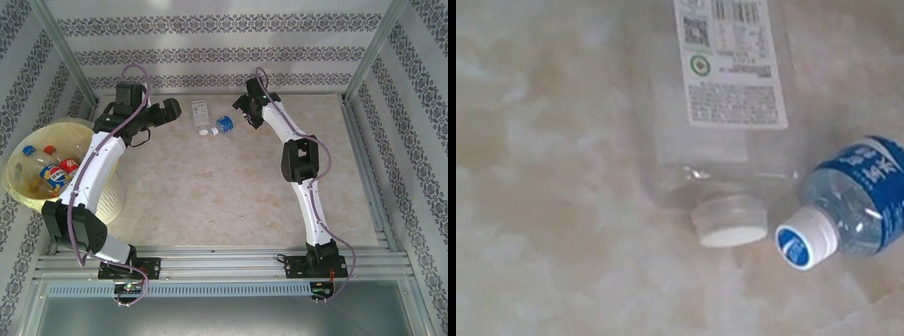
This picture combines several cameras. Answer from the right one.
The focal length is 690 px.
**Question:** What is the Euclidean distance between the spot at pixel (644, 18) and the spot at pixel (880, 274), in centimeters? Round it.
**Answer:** approximately 22 cm

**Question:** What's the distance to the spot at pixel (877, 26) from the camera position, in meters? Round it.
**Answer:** approximately 0.51 m

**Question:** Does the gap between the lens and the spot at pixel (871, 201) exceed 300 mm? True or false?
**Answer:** true

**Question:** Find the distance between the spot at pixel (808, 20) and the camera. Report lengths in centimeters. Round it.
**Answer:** approximately 49 cm

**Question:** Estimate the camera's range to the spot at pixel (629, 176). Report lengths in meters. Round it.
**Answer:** approximately 0.40 m

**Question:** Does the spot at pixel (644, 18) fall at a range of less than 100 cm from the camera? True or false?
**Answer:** true

